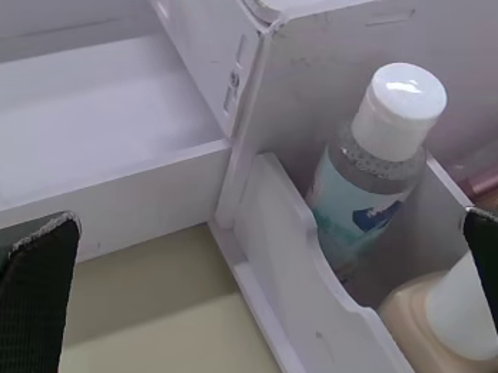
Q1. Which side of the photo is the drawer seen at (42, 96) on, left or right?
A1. Left.

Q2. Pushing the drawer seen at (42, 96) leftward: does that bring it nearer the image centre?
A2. No.

